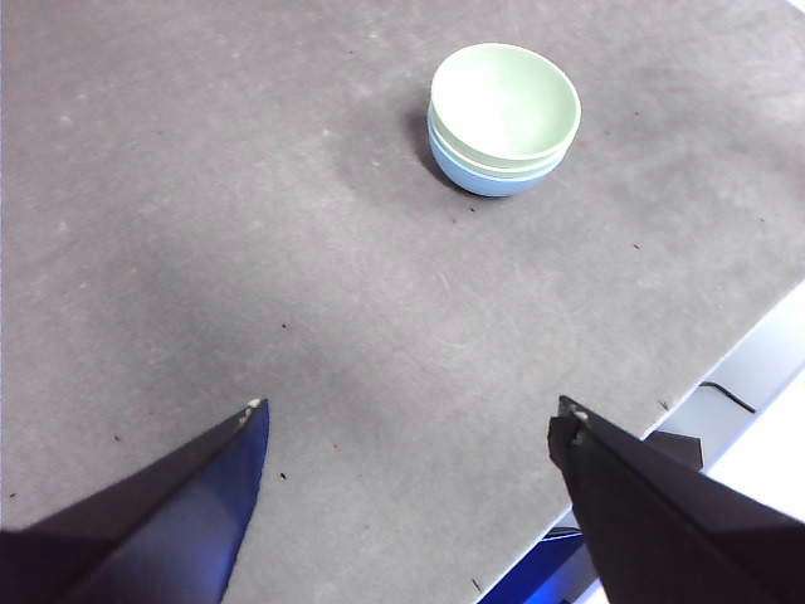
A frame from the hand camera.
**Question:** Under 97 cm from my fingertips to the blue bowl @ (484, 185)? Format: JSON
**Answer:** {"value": true}

